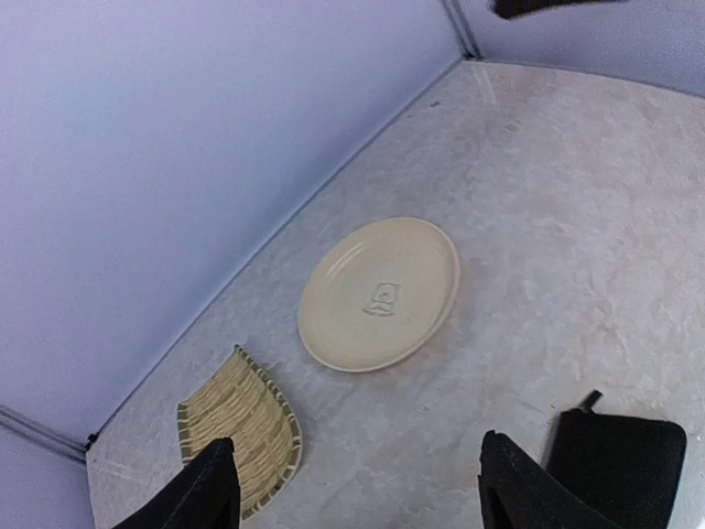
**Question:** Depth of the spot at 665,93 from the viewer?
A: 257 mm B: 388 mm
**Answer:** B: 388 mm

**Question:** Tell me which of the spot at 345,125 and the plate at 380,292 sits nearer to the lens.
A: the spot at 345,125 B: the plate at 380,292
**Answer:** B: the plate at 380,292

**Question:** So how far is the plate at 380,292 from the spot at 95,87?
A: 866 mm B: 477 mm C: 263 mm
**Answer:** B: 477 mm

